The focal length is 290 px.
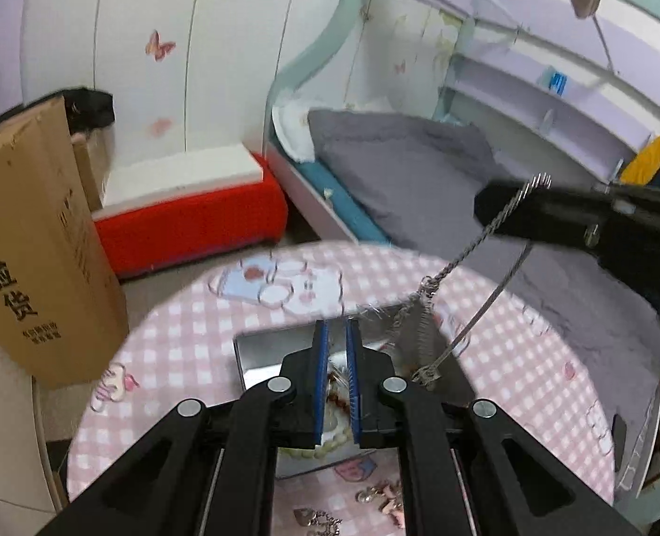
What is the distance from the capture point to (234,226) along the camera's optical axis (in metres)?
1.095

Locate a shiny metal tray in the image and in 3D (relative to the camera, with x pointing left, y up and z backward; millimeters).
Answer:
[264, 351], at (47, -60, -199)

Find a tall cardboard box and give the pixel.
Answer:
(29, 248)

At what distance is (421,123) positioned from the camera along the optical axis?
4.041 feet

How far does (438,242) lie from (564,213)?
0.723 m

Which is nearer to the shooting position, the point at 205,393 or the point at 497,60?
the point at 205,393

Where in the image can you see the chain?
(467, 252)

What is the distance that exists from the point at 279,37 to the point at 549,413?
140.6 cm

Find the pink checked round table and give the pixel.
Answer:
(184,342)

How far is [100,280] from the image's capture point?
2.281ft

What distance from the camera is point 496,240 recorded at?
795mm

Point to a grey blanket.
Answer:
(410, 172)

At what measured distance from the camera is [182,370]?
0.207 m

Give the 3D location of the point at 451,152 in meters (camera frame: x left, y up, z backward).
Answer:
(-0.576, 0.545, -1.217)

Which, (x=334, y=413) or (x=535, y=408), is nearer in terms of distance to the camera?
(x=334, y=413)

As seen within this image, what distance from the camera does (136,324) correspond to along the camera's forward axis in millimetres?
918

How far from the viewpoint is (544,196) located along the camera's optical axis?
69 millimetres

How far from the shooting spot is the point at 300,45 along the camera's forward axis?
99.8cm

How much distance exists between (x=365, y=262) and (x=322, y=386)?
0.251 metres

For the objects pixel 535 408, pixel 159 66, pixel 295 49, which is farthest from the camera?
pixel 295 49

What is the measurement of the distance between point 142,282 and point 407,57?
1.735m

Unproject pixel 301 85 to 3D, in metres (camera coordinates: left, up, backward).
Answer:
(0.134, 0.833, -1.147)
